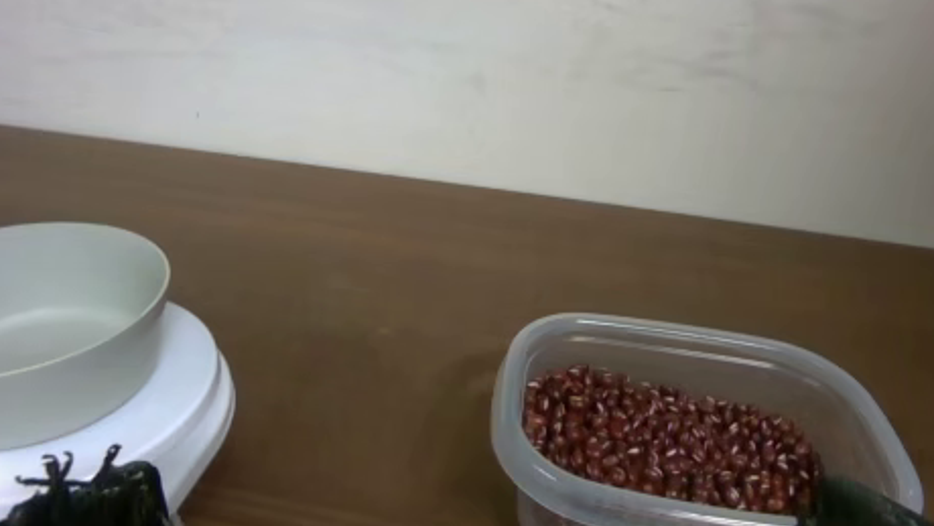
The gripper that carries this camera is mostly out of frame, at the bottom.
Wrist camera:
1. In which lateral direction, left or right, does the bowl at (3, 342) sit relative to the gripper?
left
2. In the approach direction, what's the distance between the fingertips and the bowl at (3, 342)? Roughly is fine.
0.19 m
